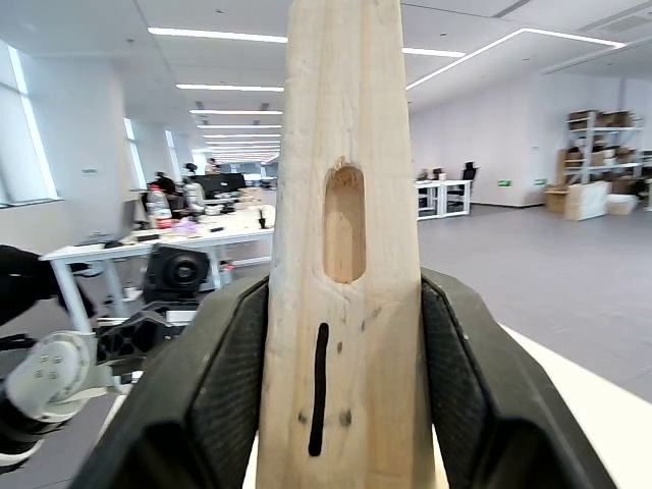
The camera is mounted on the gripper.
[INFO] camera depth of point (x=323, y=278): 3.1 in
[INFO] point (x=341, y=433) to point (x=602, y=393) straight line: 21.1 in
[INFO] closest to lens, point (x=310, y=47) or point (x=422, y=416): Point (x=422, y=416)
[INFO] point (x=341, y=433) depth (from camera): 2.8 in
